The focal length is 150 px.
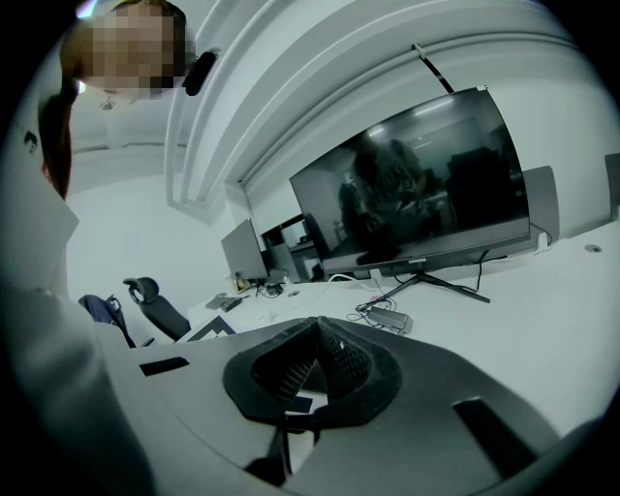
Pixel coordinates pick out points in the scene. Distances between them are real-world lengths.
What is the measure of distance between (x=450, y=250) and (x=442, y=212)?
0.304ft

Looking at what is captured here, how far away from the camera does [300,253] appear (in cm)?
123.0

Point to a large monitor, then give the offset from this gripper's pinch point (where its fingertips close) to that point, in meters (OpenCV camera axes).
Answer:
(425,194), offset (0.256, -0.171, 0.164)

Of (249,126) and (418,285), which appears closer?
(418,285)

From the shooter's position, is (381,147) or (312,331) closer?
(312,331)

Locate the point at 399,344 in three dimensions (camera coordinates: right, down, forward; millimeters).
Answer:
(45, 51, 62)

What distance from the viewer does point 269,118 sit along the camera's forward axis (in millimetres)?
714

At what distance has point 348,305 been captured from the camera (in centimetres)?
45.2

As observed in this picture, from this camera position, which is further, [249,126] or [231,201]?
[231,201]

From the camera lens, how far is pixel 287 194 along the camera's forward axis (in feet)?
3.506

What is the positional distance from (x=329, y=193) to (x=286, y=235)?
101.3cm

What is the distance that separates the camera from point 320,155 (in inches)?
32.37

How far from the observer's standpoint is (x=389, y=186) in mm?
312

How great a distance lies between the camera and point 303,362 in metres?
0.084

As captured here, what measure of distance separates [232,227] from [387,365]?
5.080ft

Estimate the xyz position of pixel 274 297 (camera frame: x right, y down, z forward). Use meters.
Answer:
(-0.213, 0.272, 0.740)

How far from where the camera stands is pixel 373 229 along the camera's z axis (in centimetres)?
37.0

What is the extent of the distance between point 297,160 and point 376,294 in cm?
94.9
